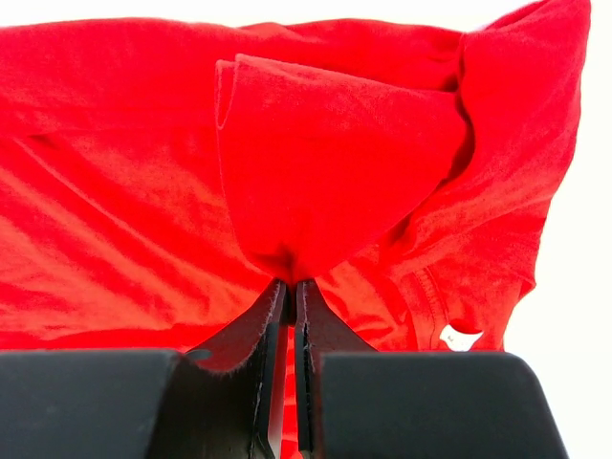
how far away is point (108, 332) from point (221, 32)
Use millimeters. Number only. 231
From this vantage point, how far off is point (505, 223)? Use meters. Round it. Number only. 0.23
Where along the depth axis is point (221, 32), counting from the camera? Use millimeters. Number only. 175
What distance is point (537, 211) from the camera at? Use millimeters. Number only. 223
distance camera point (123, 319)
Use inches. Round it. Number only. 11
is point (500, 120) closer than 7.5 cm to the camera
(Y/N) N
